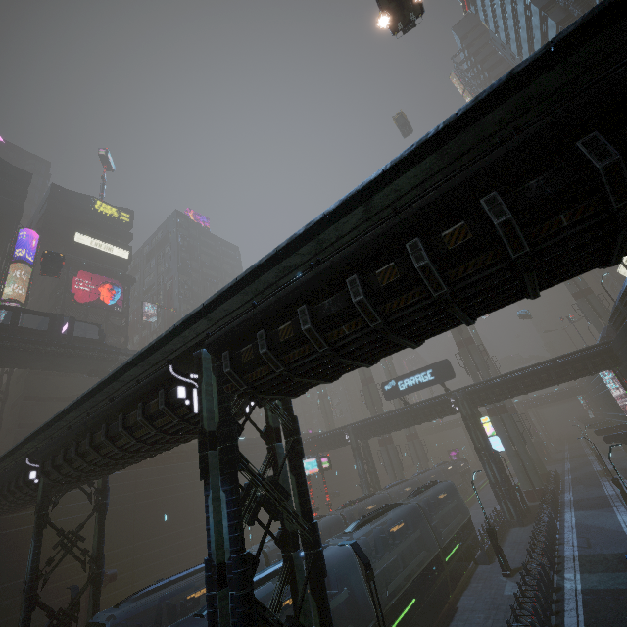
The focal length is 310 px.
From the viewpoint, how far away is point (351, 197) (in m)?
5.65

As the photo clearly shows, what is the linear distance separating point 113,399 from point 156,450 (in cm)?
277

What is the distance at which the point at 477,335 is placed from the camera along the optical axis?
51.0 meters

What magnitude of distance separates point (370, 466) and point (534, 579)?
23356 mm

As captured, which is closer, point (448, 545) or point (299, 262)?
point (299, 262)

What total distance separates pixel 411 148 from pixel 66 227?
2255 inches

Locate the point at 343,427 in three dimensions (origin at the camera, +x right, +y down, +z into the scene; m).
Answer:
(3.76, 14.37, 39.47)

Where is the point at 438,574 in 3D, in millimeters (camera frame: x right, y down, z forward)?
(7072, 14782, 17750)

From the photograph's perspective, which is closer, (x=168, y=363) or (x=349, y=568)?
(x=168, y=363)

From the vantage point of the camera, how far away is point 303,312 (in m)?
6.86

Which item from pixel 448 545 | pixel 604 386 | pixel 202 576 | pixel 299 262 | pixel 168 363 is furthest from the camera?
pixel 604 386

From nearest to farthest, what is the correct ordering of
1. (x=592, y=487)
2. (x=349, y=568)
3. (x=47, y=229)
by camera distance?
(x=349, y=568)
(x=592, y=487)
(x=47, y=229)

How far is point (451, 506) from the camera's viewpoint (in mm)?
23797

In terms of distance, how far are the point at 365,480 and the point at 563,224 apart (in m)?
37.4

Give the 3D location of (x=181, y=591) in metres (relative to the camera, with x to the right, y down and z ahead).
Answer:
(-6.61, 13.93, 15.73)

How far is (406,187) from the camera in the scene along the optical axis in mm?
5750

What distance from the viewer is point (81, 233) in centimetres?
4753

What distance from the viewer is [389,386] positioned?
112 feet

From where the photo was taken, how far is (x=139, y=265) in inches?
2761

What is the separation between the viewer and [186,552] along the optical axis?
3039 centimetres

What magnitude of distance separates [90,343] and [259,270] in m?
34.0

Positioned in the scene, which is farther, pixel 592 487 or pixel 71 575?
pixel 592 487

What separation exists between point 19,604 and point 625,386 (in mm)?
49569
